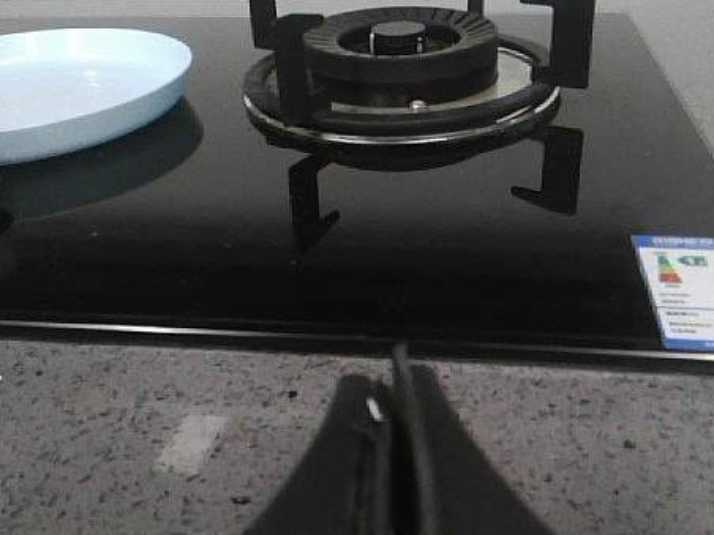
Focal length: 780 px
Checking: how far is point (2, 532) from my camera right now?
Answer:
Measured from the camera, point (2, 532) is 19.3 cm away.
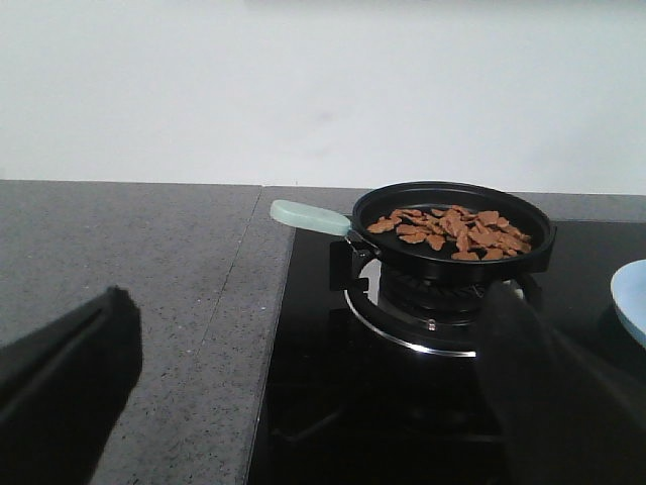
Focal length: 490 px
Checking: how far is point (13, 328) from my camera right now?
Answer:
Measured from the camera, point (13, 328) is 43.0 cm away.
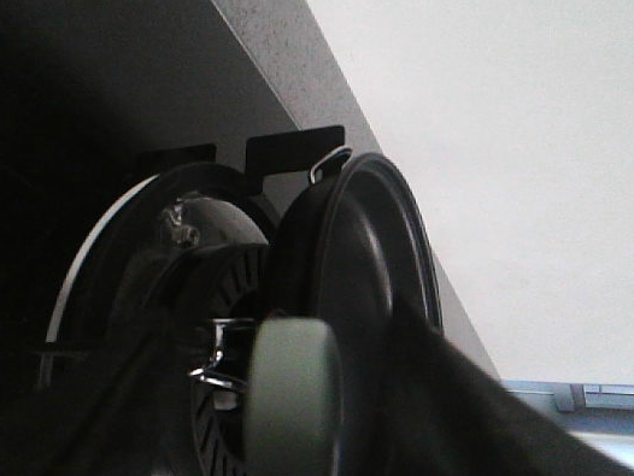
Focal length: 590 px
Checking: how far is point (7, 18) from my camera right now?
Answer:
Measured from the camera, point (7, 18) is 18.3 cm away.
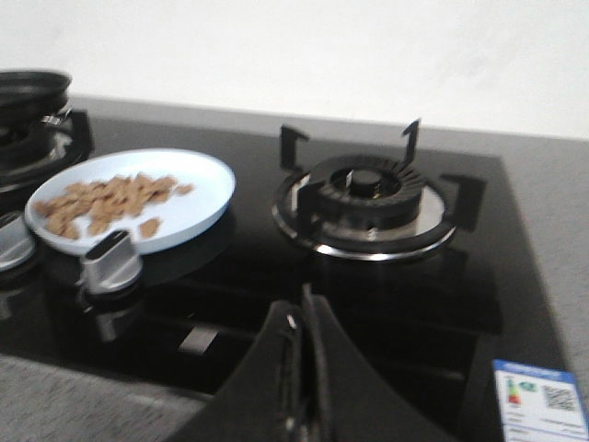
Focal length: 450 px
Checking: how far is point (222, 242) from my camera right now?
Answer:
Measured from the camera, point (222, 242) is 39.9 cm away.
